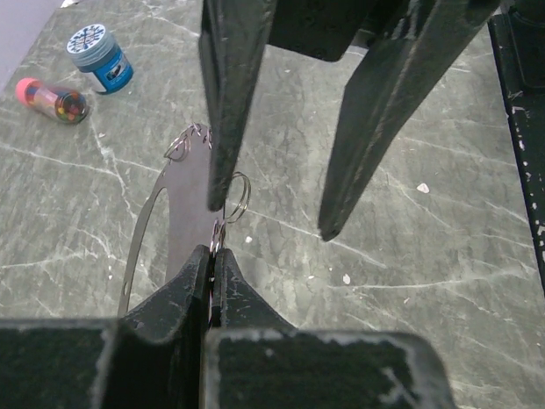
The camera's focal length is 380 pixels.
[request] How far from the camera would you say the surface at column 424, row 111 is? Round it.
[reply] The surface at column 424, row 111 sits about 39 cm away.
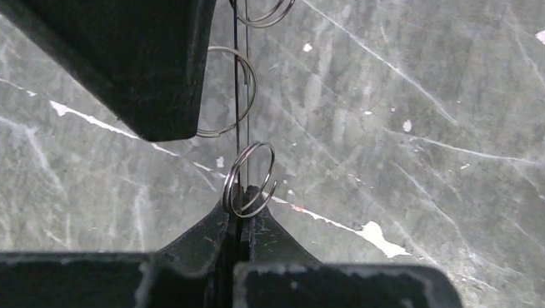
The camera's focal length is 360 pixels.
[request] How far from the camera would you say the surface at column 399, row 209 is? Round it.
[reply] The surface at column 399, row 209 sits about 26 cm away.
